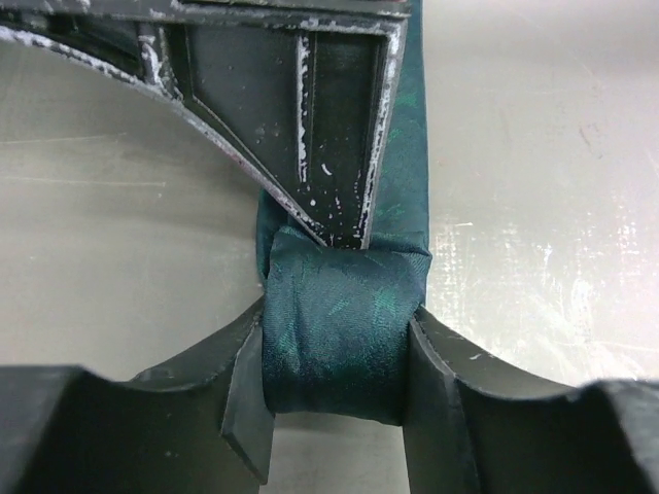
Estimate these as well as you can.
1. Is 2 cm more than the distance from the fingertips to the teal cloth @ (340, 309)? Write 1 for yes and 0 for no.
0
